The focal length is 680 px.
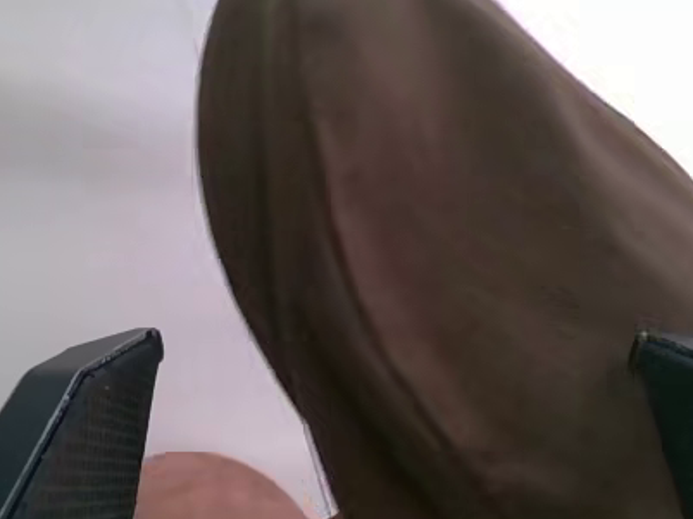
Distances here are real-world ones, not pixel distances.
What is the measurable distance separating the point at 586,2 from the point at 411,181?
2.716ft

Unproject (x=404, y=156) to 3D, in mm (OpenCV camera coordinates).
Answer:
(9, -17, 117)

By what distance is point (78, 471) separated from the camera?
0.069 metres

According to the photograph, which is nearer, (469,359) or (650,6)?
(469,359)

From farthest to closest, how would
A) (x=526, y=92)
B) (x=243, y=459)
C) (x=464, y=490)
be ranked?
(x=243, y=459) > (x=526, y=92) > (x=464, y=490)

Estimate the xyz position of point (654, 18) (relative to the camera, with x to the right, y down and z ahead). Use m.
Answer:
(0.336, -0.263, 0.789)

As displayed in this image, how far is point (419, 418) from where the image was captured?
0.322ft

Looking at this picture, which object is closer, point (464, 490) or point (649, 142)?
point (464, 490)

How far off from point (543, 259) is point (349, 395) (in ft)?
0.129

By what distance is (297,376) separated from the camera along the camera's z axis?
0.110m

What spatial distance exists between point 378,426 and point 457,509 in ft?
0.053

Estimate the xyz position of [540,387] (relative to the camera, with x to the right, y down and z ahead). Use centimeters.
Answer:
(2.9, 1.9, 10.4)

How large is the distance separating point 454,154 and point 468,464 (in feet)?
0.172

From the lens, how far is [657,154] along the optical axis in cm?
13.4

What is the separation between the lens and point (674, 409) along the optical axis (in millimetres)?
93

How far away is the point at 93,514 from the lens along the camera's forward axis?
0.074 metres

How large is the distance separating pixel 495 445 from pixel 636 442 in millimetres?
21

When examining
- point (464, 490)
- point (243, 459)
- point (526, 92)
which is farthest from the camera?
point (243, 459)

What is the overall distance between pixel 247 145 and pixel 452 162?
0.036 metres

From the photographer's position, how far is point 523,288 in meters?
0.111

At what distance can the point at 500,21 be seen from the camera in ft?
0.425

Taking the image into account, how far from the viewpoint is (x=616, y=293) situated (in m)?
0.112
